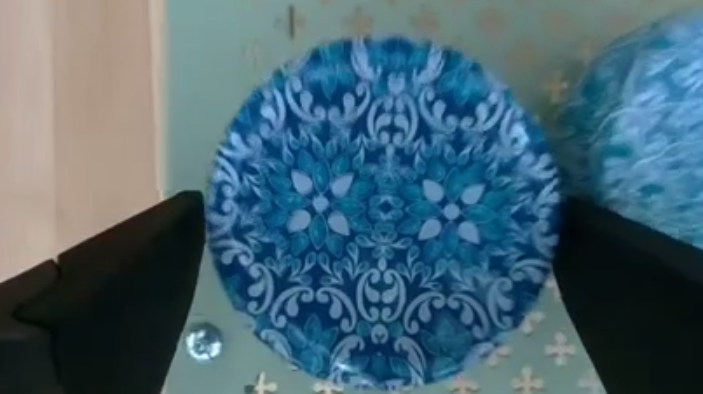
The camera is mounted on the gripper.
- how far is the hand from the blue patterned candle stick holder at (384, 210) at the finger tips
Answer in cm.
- 1.9 cm
